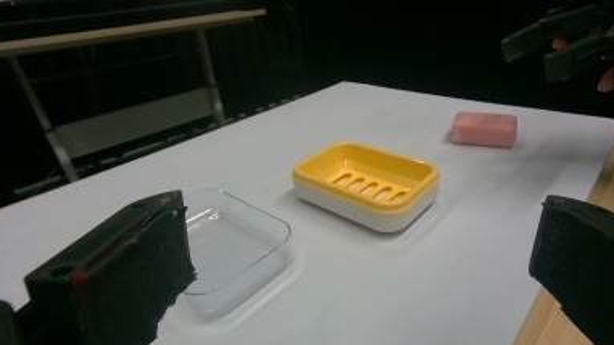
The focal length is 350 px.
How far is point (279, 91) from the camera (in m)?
2.098
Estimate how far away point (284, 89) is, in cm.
210.3
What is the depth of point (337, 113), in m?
0.602
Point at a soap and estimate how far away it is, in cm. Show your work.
Location: (484, 128)
Edges: (452, 128), (516, 131)
Size in pixels = sqrt((516 - 452)^2 + (131 - 128)^2) = 64 px
Real size ≈ 7.5 cm
Depth = focal length * real size / size in pixels = 350 * 7.5 / 64 = 41.0 cm
